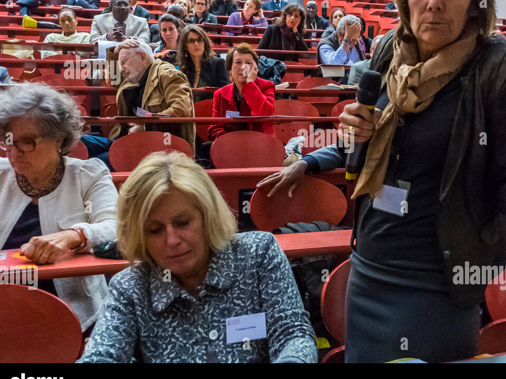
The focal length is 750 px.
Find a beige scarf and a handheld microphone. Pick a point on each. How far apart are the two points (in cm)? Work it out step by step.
Beige scarf: pixel (410, 97), depth ≈ 172.7 cm
Handheld microphone: pixel (369, 103), depth ≈ 174.4 cm
Difference across the image ≈ 9.5 cm
Depth difference = 174.4 - 172.7 = 1.7 cm
Distance = sqrt(difference across the image^2 + depth difference^2) = sqrt(9.5^2 + 1.7^2) = 9.7 cm
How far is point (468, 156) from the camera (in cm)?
172.5
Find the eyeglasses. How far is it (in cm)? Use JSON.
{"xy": [19, 145], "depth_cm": 249.4}
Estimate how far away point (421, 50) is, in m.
1.800
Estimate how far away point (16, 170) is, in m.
2.555
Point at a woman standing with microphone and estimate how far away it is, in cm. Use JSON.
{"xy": [439, 160], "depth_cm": 175.8}
